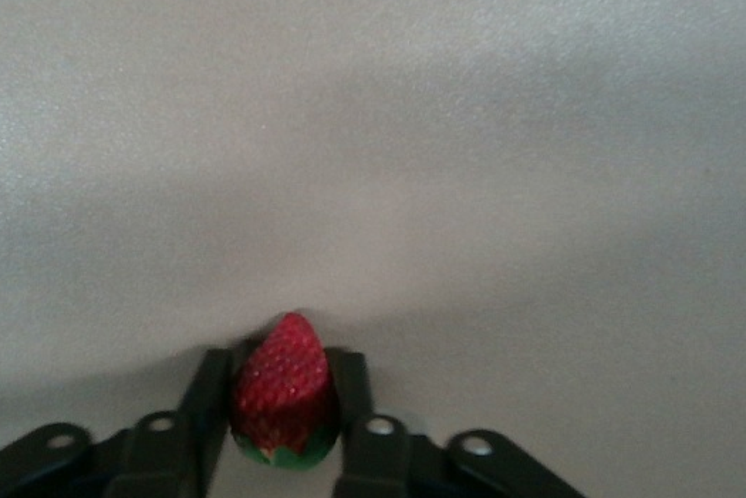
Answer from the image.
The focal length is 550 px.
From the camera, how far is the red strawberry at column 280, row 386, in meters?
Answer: 0.139 m
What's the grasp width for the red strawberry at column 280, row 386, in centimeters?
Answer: 2.7 cm
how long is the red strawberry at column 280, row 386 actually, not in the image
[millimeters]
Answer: 38 mm
